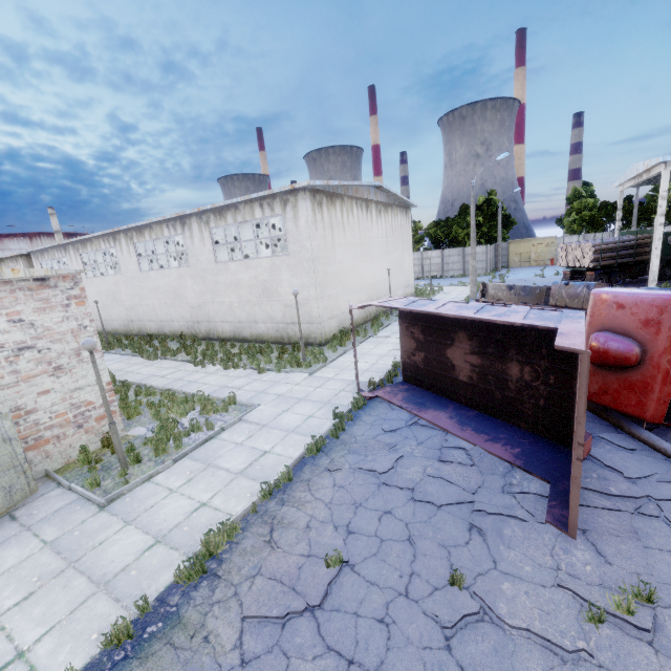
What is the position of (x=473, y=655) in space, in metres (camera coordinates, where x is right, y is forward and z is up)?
(1.63, 3.97, -3.79)

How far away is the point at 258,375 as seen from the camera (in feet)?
47.6

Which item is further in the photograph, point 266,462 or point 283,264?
point 283,264

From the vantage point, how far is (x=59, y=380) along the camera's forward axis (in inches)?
352

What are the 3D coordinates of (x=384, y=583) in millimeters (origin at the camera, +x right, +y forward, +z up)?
(717, 4938, -3649)

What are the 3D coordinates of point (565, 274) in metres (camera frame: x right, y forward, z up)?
(18.61, 27.12, 4.96)

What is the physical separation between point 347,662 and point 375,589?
3.16ft

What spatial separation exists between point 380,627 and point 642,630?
308 cm

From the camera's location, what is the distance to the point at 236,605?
4852 mm

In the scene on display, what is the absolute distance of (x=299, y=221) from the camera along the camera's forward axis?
655 inches

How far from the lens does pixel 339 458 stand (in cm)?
805

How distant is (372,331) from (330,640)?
15.7 metres

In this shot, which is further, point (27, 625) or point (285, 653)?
point (27, 625)

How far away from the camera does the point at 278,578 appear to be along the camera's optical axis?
5.19 meters

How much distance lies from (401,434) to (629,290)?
6.21m

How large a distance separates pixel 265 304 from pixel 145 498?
12908 millimetres

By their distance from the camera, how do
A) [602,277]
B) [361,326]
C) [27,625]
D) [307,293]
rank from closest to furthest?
[27,625]
[307,293]
[361,326]
[602,277]

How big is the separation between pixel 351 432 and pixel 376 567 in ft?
13.4

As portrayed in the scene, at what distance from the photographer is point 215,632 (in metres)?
4.52

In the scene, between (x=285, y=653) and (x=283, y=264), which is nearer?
(x=285, y=653)

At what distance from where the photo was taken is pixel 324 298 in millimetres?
17891

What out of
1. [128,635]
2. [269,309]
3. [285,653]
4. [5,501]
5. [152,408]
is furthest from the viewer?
[269,309]

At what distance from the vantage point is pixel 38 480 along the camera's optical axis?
8492 mm
